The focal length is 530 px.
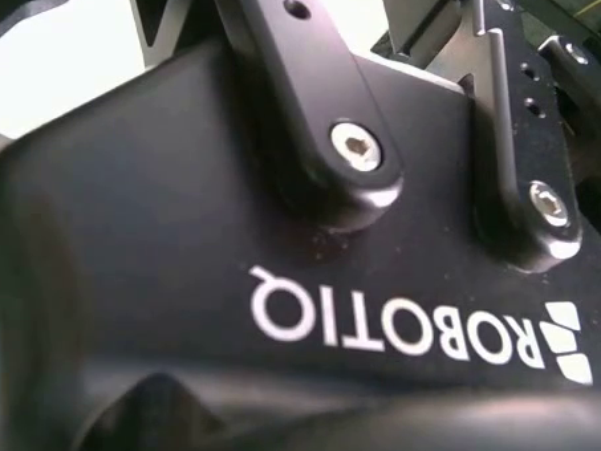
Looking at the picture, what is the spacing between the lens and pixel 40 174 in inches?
2.47

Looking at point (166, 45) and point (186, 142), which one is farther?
point (166, 45)

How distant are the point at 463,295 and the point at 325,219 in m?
0.025

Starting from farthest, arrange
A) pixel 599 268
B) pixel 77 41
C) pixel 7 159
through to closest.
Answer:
pixel 77 41 → pixel 599 268 → pixel 7 159

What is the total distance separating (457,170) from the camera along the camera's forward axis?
0.095 m

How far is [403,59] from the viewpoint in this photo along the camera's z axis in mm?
158

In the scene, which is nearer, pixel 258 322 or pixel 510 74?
pixel 258 322

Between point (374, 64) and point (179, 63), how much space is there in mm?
39

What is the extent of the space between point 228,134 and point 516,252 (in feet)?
0.165

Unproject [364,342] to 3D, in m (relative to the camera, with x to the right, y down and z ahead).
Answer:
(0.008, 0.015, 0.068)

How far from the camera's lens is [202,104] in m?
0.078

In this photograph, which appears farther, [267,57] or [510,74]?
[510,74]

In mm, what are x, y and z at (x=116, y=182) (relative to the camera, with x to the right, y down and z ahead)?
(-23, -5, 66)

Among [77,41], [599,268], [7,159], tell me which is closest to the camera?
[7,159]

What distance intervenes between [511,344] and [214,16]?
0.077 metres

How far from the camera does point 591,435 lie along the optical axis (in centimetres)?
6.1

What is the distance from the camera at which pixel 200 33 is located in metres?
0.102

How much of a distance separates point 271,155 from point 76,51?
0.312 metres

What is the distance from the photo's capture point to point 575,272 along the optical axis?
0.310 ft

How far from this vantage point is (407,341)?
71 millimetres

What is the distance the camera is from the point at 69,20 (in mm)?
318

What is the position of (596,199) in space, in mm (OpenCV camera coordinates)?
(73, -6, 125)
